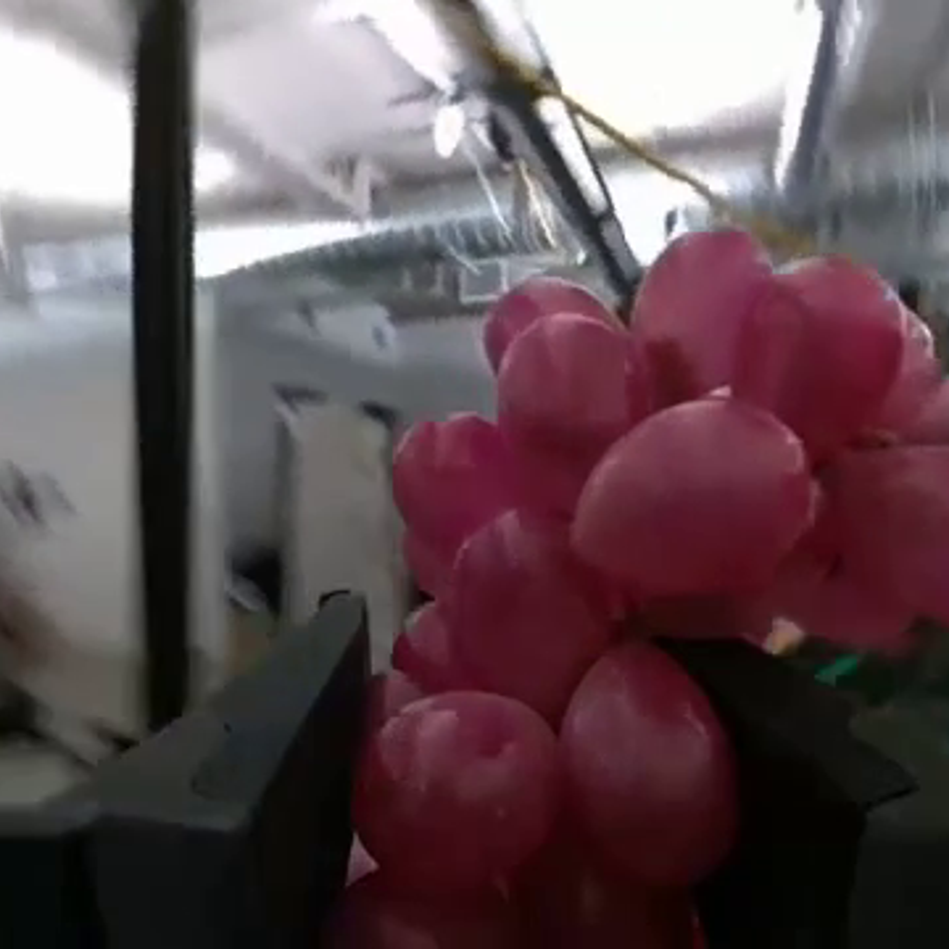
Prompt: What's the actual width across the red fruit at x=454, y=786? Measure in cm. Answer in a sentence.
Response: I'd say 1.8 centimetres.

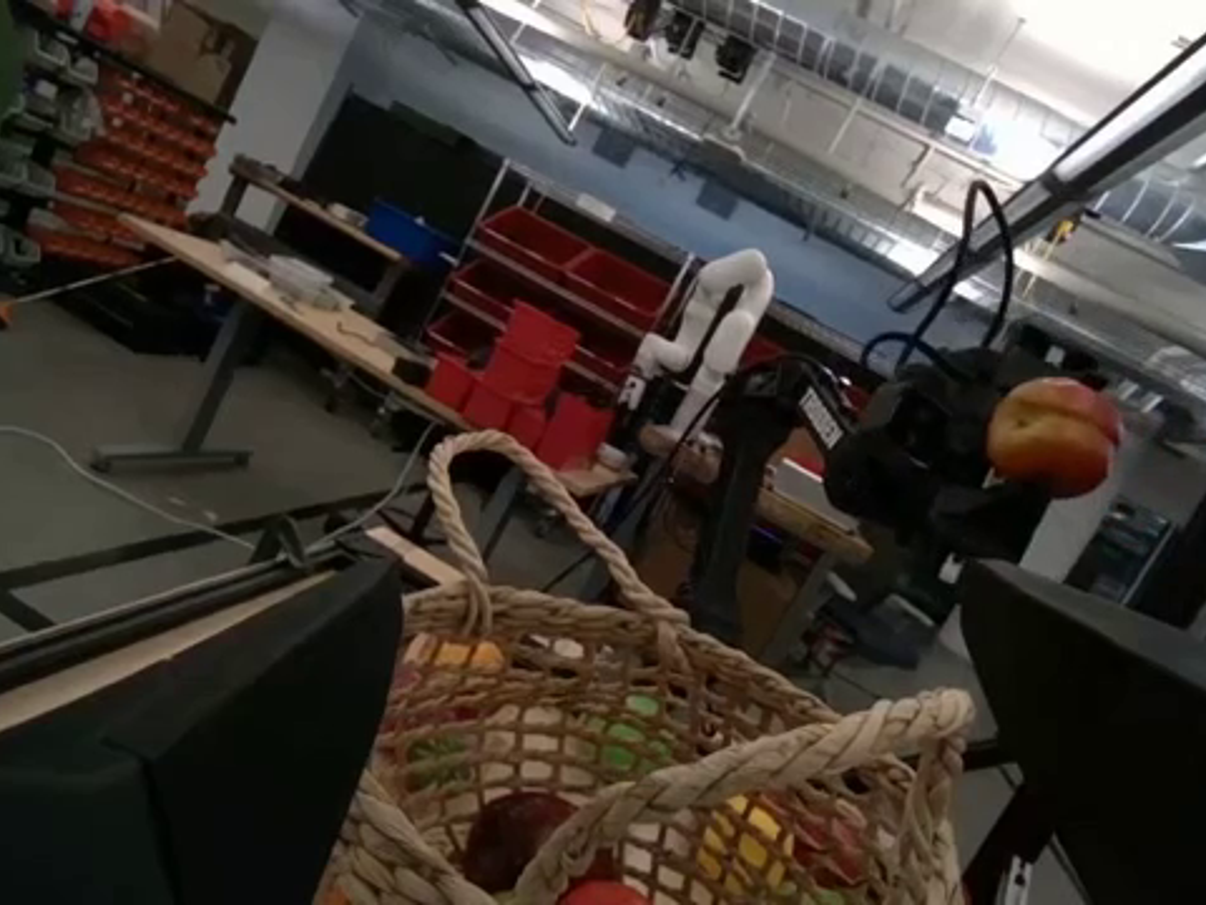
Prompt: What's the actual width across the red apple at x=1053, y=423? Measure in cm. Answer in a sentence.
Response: I'd say 6.7 centimetres.

